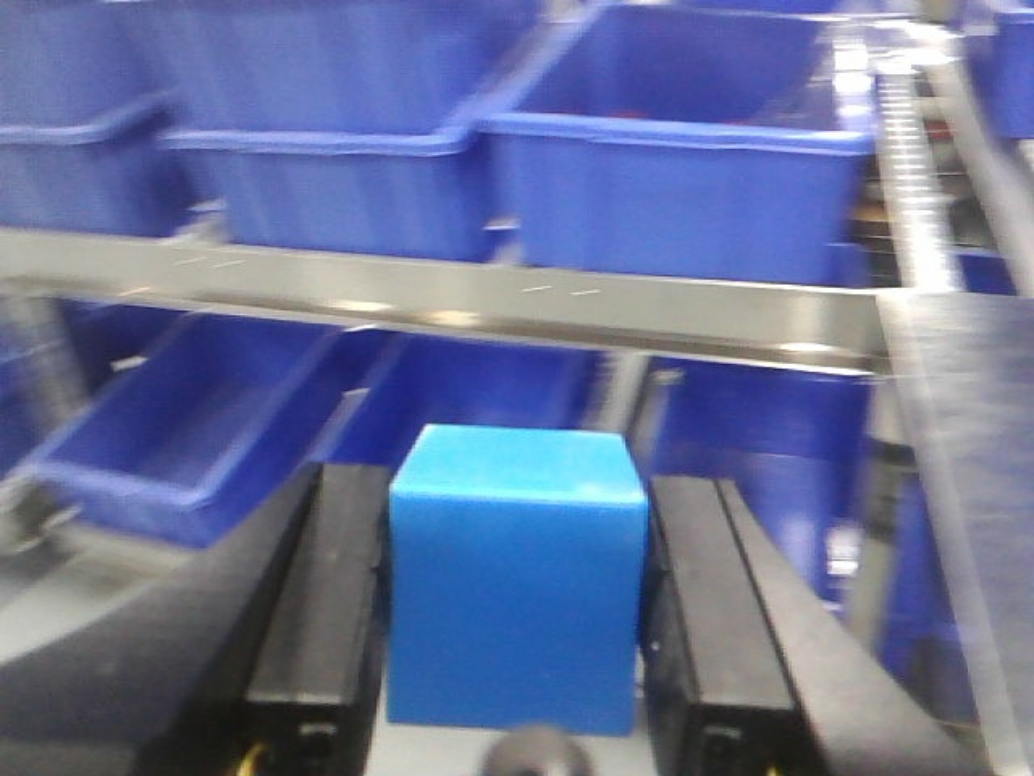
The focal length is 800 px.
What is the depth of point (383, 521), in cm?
10.5
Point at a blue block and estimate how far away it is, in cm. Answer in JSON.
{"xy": [517, 573], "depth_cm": 10.8}
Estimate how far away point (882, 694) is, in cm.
7.4
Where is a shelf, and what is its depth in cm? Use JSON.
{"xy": [487, 306], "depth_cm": 90.4}
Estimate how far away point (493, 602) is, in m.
0.11
